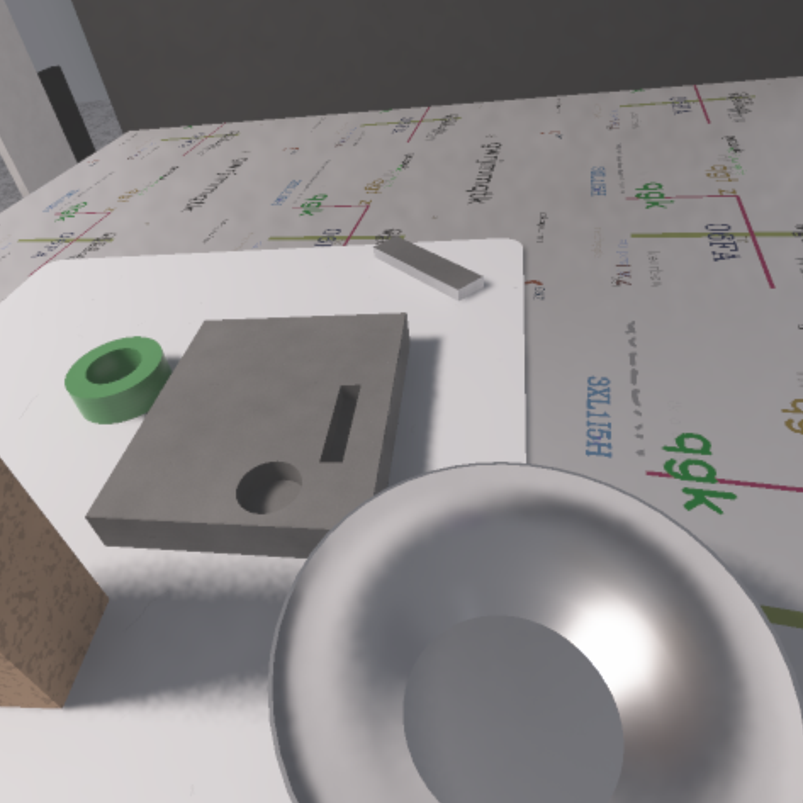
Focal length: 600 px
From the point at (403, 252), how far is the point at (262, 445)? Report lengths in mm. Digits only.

198

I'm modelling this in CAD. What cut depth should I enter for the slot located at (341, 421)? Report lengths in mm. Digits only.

9

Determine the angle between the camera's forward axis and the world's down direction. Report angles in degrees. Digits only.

48

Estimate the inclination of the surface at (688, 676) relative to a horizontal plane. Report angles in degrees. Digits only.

46

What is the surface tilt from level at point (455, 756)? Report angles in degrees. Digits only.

0

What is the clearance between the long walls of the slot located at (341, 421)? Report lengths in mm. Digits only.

10

